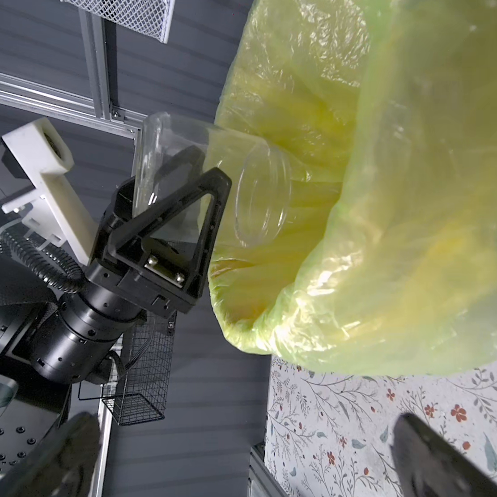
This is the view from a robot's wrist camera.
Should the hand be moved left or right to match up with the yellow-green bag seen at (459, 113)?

right

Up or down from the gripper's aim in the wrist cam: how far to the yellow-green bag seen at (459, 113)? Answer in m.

0.084 m up

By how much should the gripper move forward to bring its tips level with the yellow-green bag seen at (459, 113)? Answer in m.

0.040 m

